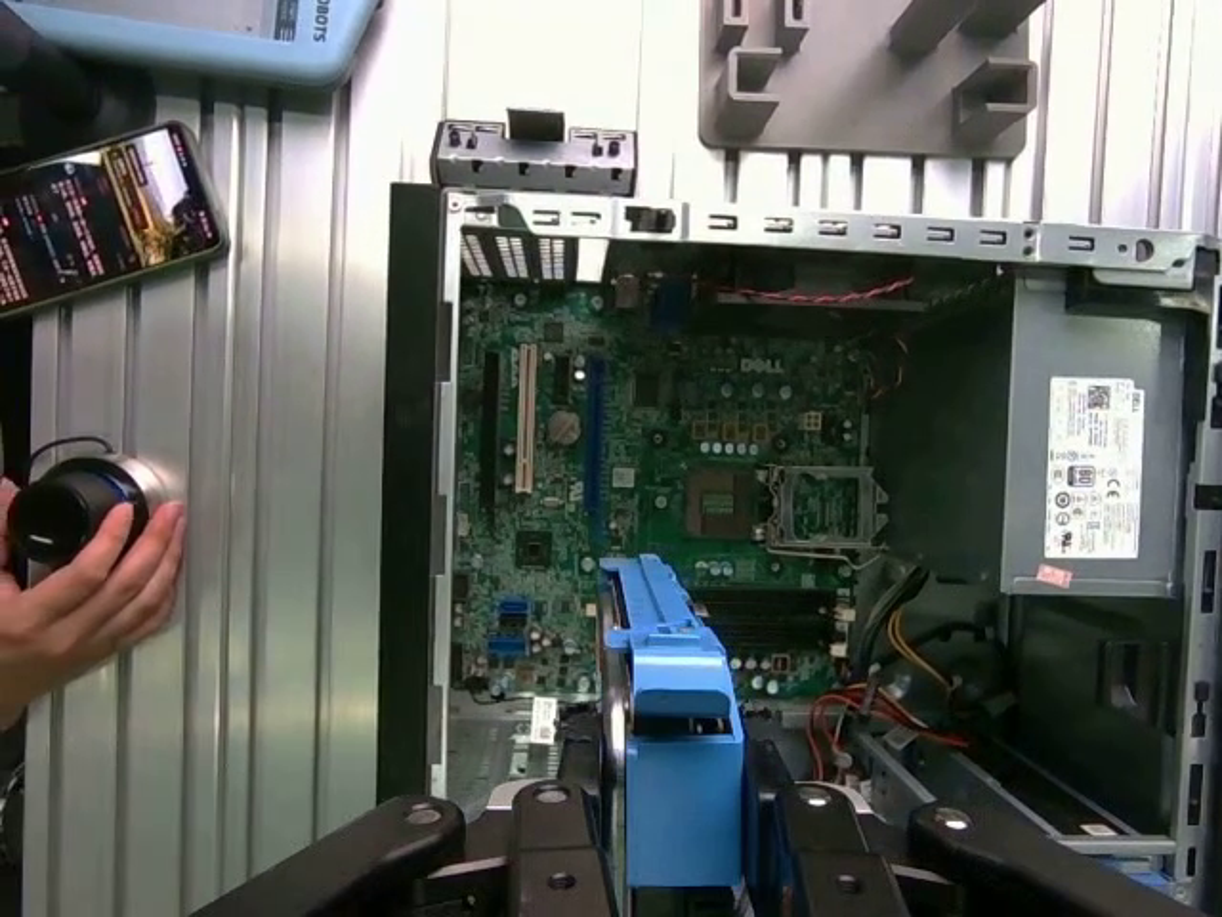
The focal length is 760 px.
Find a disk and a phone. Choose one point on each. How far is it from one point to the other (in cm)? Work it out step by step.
Disk: pixel (673, 763), depth ≈ 13.4 cm
Phone: pixel (105, 211), depth ≈ 43.8 cm
Gap in the image plane ≈ 36.8 cm
Depth gap = 43.8 - 13.4 = 30.4 cm
Straight-line distance = √(gap in the image plane² + depth gap²) = √(36.8² + 30.4²) = 47.7 cm
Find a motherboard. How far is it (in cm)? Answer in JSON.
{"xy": [650, 480], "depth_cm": 45.3}
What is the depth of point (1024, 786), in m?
0.386
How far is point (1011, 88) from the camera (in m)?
0.443
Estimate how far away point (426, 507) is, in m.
0.292
